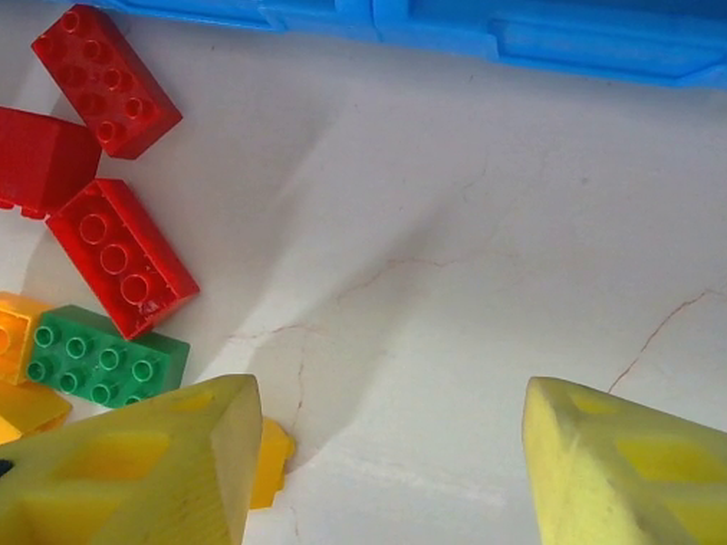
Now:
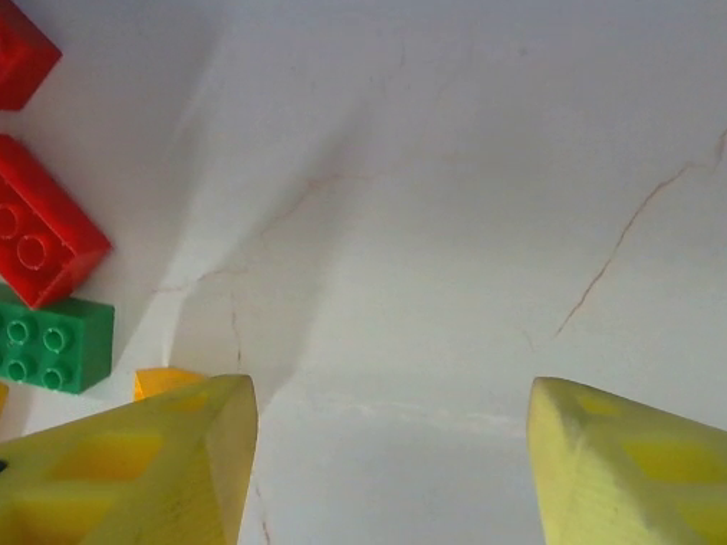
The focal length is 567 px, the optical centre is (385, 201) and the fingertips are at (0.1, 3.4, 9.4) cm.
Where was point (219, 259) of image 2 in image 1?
[296, 316]
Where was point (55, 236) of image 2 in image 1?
[160, 278]
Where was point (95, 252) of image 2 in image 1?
[189, 296]
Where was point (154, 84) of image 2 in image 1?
[262, 156]
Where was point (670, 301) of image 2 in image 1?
[681, 401]
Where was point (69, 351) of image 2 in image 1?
[152, 382]
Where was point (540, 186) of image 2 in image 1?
[584, 291]
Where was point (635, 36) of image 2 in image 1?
[676, 184]
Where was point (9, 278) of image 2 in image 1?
[109, 309]
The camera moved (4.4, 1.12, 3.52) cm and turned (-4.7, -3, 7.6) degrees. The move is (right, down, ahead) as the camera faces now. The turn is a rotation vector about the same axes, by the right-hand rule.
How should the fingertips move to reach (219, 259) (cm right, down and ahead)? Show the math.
Same point in image 1: (296, 316)
Lens distortion: small
Without the rotation = (296, 316) rotated by (4.7, 3, -7.6) degrees = (340, 276)
Shift in x = 340 - 219 = 121 px
Pixels from centre = 340 - 385 = -45 px
Depth = (focal length × move right - pixels from centre × move ahead) / shift = (567 × 4.4 - (-45) × 3.52) / 121 = (2494.8 - (-158.4)) / 121 = 2653.2 / 121 = 21.9 cm
Right of the camera = (x - centre x) × depth / focal length = (219 - 385) × 21.9 / 567 = -6.4 cm
Down from the camera = (y - centre y) × depth / focal length = (259 - 201) × 21.9 / 567 = 2.2 cm
Offset = (right, down, depth) - fingertips = (-6.4, 2.2, 21.9) - (0.1, 3.4, 9.4) = (-6.5, -1.2, 12.5) cm
If I closed now, would that point be between the fingertips? no
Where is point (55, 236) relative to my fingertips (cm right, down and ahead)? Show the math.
Same point in image 1: (160, 278)
Lens distortion: small
Without the rotation = (160, 278) rotated by (4.7, 3, -7.6) degrees = (204, 256)
Shift in x = 204 - 55 = 149 px
Pixels from centre = 204 - 385 = -181 px
Depth = (focal length × move right - pixels from centre × move ahead) / shift = (567 × 4.4 - (-181) × 3.52) / 149 = (2494.8 - (-637.12)) / 149 = 3131.92 / 149 = 21.0 cm
Right of the camera ≈ -12.4 cm
Down from the camera ≈ 1.3 cm
Offset = (right, down, depth) - fingertips = (-12.4, 1.3, 21.0) - (0.1, 3.4, 9.4) = (-12.5, -2.1, 11.6) cm
If I closed now, would that point be between the fingertips? no
